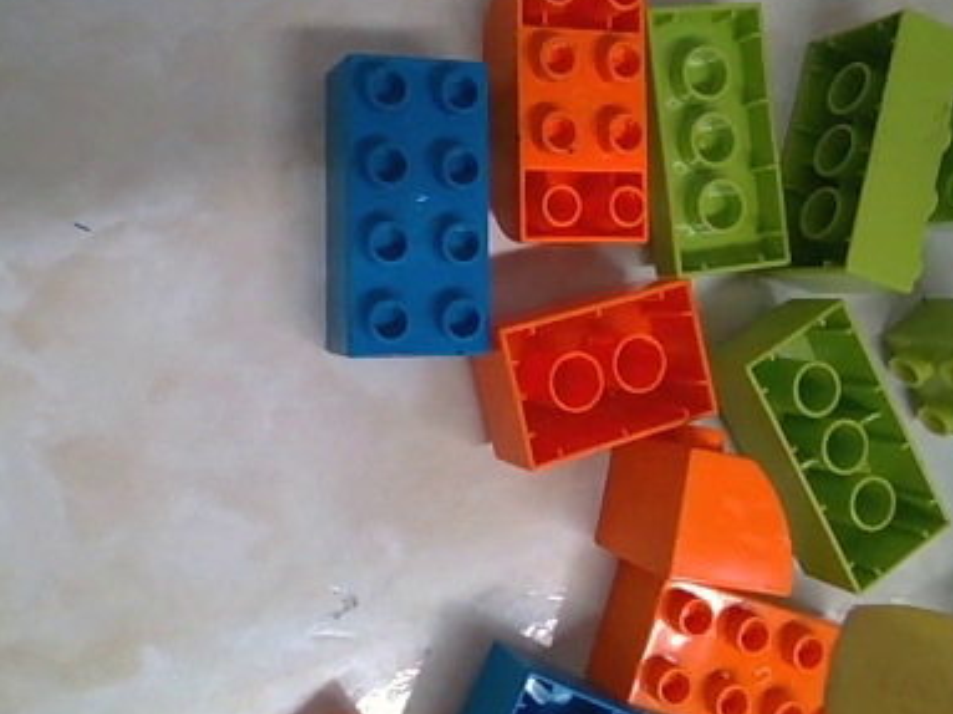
Seen from the camera, does reaching the eight-stud blue brick seen at [409, 207] from its right put the hand between the orange-red brick seen at [571, 95] and the eight-stud blue brick seen at [409, 207]?
yes
With y pointing up, when moving the mouse from the orange-red brick seen at [571, 95] to the eight-stud blue brick seen at [409, 207], is the vertical offset negative or positive?
negative
If the eight-stud blue brick seen at [409, 207] is nudged a bit to the left in the camera view, does the horizontal gap between it and the orange-red brick seen at [571, 95] shrink?
no
